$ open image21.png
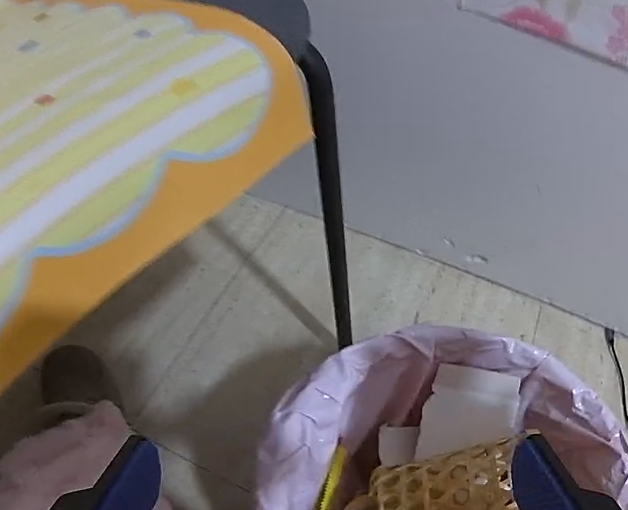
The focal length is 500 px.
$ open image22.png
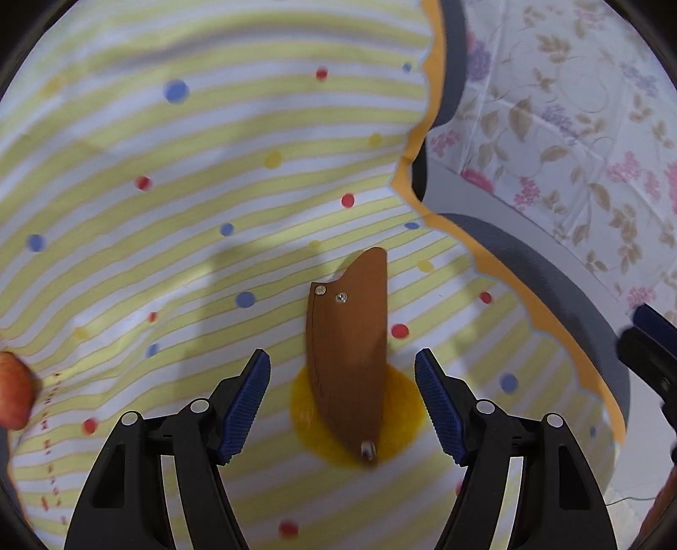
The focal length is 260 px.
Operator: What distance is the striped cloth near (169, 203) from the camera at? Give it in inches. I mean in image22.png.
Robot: about 5.6 in
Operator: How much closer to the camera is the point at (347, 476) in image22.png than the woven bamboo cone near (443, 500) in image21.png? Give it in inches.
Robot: 8.0 in
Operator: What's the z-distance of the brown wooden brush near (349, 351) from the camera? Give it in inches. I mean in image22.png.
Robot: about 6.0 in
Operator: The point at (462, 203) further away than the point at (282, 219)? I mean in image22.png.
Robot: yes
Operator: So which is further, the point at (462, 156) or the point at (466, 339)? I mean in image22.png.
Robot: the point at (462, 156)
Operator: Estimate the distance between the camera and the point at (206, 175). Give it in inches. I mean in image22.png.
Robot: about 5.8 in
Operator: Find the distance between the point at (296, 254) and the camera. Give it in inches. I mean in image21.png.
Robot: about 31.4 in
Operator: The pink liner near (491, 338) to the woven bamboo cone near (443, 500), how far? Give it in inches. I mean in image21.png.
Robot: about 5.1 in
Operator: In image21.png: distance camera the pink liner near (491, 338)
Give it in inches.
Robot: about 14.3 in
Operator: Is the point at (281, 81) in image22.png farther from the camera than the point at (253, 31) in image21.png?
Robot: no
